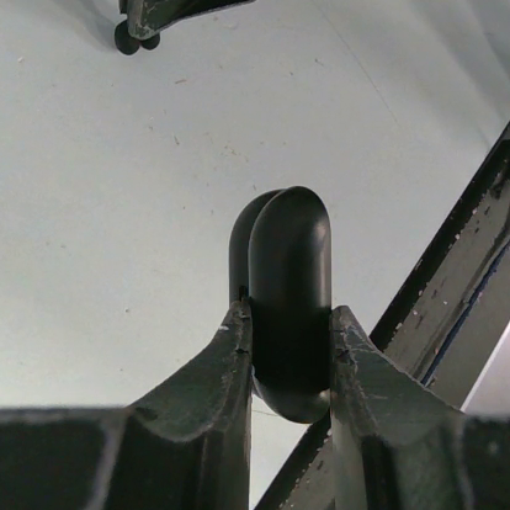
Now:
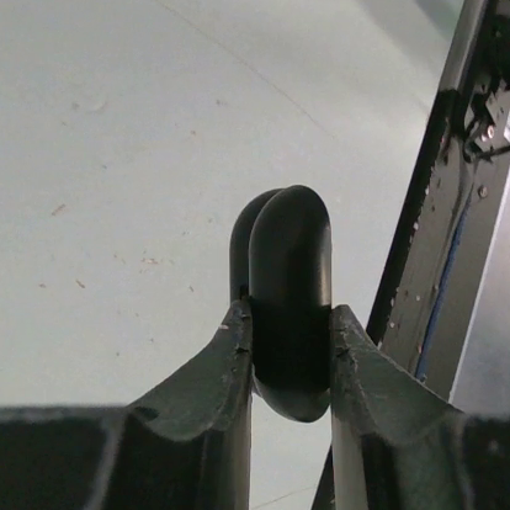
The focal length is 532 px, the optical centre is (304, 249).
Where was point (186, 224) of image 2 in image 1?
[264, 137]
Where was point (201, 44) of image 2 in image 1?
[314, 16]
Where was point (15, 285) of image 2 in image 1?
[132, 118]
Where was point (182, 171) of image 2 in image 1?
[274, 97]
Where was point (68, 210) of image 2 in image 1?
[185, 84]
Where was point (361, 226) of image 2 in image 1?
[406, 211]
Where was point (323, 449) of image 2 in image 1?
hidden
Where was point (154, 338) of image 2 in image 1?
[213, 210]
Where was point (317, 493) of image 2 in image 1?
[305, 432]
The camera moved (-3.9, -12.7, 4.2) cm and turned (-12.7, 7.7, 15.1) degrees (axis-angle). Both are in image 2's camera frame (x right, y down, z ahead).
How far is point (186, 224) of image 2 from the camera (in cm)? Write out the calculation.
Match in image 1: (264, 137)
Lens distortion: small
Corrected for the turn = (264, 137) rotated by (12.7, -7.7, -15.1) degrees = (138, 29)
Disparity in y = 29 − 224 = -195 px
Pixels from centre = 29 − 249 = -220 px
Depth = (focal length × move down − pixels from centre × move ahead) ÷ disparity = (532 × (-12.7) − (-220) × 4.2) ÷ (-195) = (-6756.4 − (-924)) ÷ (-195) = -5832.4 ÷ (-195) = 29.9 cm
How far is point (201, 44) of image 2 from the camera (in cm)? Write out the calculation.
Match in image 1: (314, 16)
Lens distortion: small
Corrected for the turn = (314, 16) rotated by (12.7, -7.7, -15.1) degrees = (151, -130)
Disparity in y = -130 − 44 = -174 px
Pixels from centre = -130 − 249 = -379 px
Depth = (focal length × move down − pixels from centre × move ahead) ÷ disparity = (532 × (-12.7) − (-379) × 4.2) ÷ (-174) = (-6756.4 − (-1591.8)) ÷ (-174) = -5164.6 ÷ (-174) = 29.7 cm
